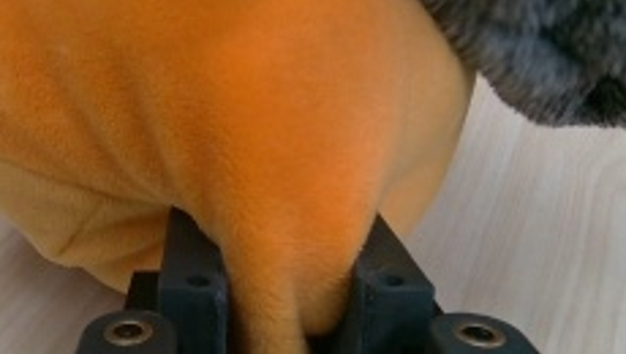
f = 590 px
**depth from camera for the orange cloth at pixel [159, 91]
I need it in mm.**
79

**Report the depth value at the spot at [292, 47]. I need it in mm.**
79

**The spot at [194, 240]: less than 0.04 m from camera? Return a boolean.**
False

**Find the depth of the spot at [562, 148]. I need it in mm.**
268

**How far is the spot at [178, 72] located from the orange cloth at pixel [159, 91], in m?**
0.005

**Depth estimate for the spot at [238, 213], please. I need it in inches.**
3.0

